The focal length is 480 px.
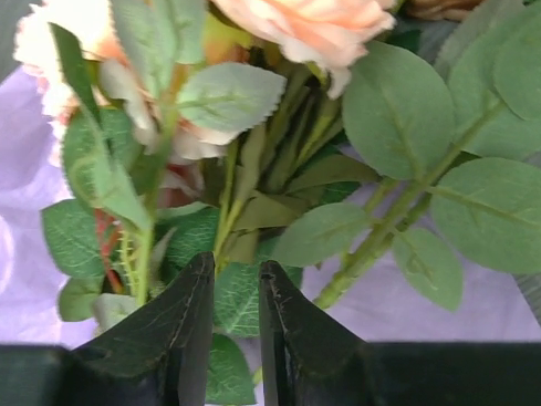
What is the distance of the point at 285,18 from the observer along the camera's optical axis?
0.108 meters

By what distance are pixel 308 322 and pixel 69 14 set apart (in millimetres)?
156

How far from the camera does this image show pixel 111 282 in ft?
0.629

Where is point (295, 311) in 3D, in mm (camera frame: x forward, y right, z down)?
(100, 5, 23)

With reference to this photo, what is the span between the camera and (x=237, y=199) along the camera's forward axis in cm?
17.6

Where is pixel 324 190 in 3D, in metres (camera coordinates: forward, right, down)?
(0.170, 0.019, -0.004)

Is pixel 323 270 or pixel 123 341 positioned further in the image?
pixel 323 270

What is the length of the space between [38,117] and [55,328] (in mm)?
135

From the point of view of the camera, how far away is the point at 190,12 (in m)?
0.116

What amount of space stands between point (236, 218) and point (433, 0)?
9.8cm

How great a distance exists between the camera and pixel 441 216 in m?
0.145

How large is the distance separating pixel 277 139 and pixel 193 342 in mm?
90

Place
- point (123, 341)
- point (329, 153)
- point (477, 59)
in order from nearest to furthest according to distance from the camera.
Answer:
point (123, 341), point (477, 59), point (329, 153)

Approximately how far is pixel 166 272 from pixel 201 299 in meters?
0.080

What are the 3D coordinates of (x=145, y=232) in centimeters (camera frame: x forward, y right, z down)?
(16.9, -4.5, 1.1)

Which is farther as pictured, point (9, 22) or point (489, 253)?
point (9, 22)

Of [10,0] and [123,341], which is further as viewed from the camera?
[10,0]

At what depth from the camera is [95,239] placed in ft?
0.623

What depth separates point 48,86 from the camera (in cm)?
19.8

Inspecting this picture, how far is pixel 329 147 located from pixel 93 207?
0.284ft

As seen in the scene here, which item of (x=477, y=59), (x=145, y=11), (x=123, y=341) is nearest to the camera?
(x=123, y=341)

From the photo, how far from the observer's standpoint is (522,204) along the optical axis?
0.133m

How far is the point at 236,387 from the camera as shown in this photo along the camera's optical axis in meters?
0.196
